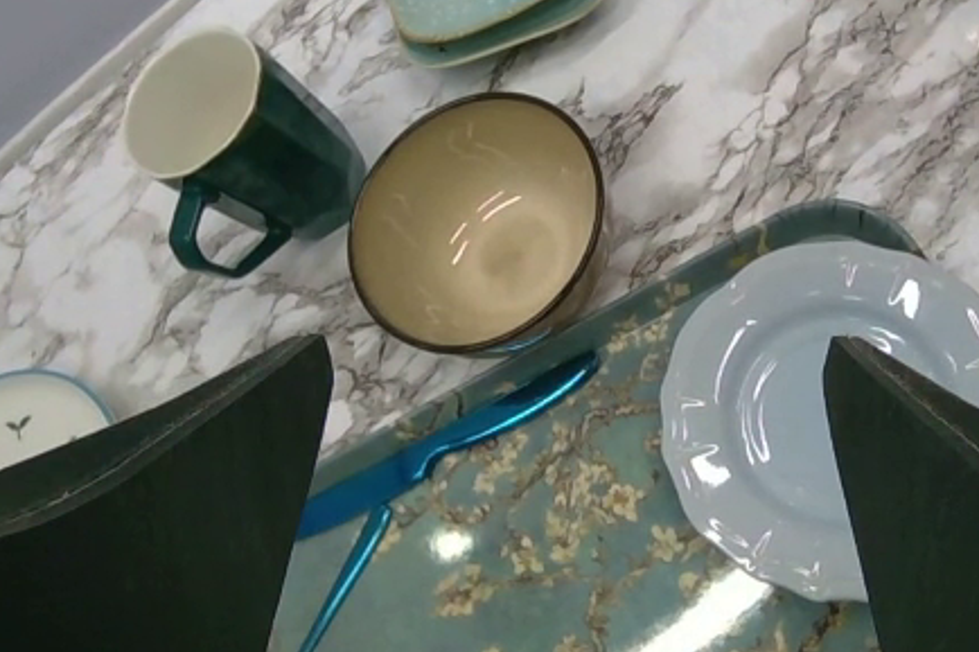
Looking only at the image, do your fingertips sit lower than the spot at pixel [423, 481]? No.
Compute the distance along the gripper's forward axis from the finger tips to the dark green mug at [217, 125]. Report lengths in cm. 23.4 cm.
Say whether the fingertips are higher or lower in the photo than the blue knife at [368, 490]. Higher.
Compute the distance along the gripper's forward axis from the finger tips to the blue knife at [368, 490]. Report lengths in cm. 10.6 cm.
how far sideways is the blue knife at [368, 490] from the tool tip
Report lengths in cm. 11.4 cm to the left.
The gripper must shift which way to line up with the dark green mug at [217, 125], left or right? Left.
